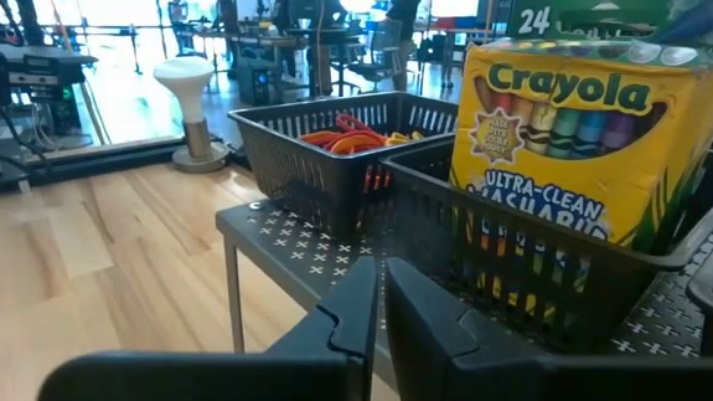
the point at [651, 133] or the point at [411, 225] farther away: The point at [411, 225]
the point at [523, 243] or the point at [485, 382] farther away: The point at [523, 243]
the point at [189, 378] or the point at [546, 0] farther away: The point at [546, 0]
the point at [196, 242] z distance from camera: 45.5cm
